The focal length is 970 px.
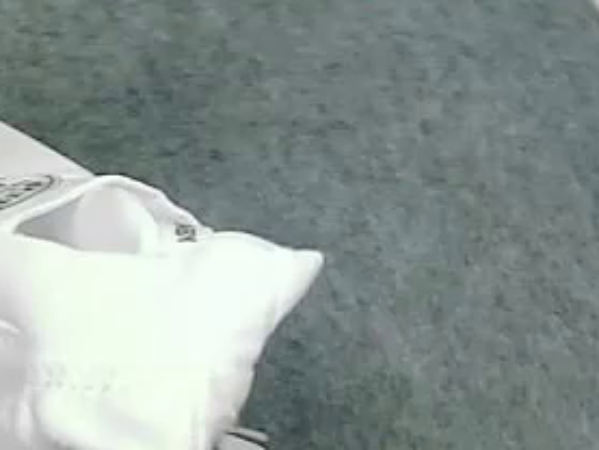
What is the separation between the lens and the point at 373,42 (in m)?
0.374

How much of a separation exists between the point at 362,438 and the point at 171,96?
5.27 inches

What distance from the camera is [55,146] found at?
0.314m

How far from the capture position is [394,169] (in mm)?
363

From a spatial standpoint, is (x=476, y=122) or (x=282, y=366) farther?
(x=476, y=122)

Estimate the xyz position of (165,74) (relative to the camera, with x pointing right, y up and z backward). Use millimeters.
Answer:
(-46, 52, -337)

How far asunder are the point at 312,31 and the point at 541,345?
0.472ft

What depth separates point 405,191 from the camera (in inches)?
14.29

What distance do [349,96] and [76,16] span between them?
0.334 ft

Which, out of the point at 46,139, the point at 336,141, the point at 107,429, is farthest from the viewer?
the point at 336,141

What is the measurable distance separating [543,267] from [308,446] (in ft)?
0.396

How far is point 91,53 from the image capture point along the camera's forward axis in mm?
328

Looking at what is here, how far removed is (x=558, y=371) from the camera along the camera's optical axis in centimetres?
37.0

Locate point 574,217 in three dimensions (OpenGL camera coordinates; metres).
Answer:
(0.107, 0.002, -0.391)

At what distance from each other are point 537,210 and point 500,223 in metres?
0.018

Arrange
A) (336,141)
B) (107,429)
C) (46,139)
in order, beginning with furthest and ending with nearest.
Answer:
(336,141)
(46,139)
(107,429)

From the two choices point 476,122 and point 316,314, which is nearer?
point 316,314

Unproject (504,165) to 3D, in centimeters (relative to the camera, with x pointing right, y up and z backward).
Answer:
(7.8, 2.2, -38.4)

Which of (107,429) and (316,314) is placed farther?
(316,314)

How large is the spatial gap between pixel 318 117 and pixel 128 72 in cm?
7.1

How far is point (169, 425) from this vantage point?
0.123 metres

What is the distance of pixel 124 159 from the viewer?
0.322 meters

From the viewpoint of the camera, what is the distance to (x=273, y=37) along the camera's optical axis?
357 millimetres
